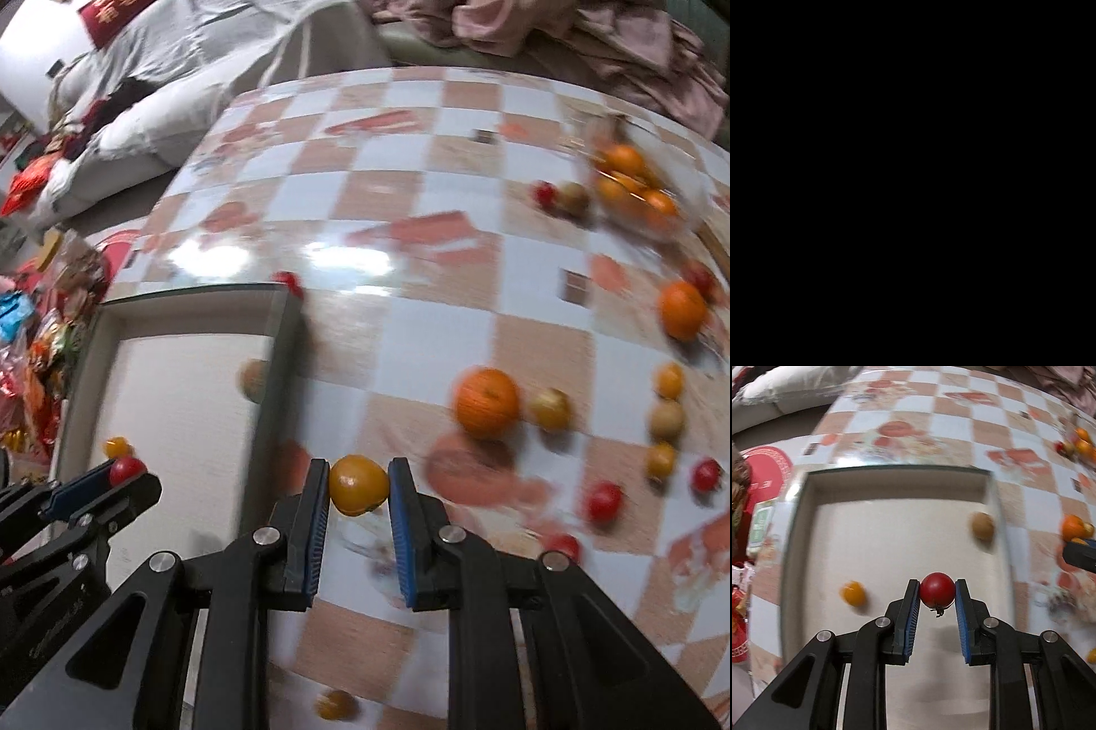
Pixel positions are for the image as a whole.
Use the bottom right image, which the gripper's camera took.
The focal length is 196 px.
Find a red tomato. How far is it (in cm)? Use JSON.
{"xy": [937, 593], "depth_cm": 10.9}
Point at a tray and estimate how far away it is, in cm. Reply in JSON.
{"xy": [897, 483], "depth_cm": 21.0}
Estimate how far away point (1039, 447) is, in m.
0.275
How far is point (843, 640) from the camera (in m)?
0.068
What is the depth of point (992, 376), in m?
0.353
